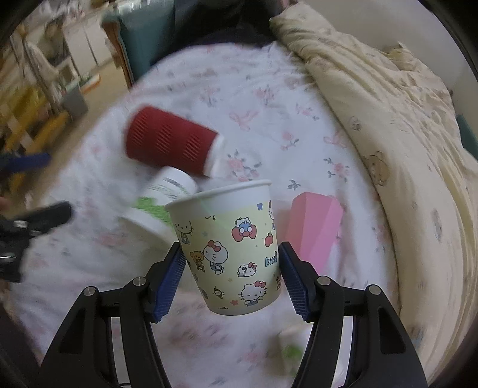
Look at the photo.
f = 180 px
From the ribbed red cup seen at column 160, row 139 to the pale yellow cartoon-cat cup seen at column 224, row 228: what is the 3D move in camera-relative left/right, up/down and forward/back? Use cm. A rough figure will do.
Right by 8 centimetres, down by 9 centimetres and back by 12 centimetres
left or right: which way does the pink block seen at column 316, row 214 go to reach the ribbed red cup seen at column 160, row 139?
Left
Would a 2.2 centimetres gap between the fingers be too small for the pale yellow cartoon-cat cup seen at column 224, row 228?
Yes
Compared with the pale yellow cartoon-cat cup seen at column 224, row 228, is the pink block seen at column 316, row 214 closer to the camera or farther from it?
Farther
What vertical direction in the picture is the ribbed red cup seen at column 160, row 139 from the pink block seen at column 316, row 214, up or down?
Up
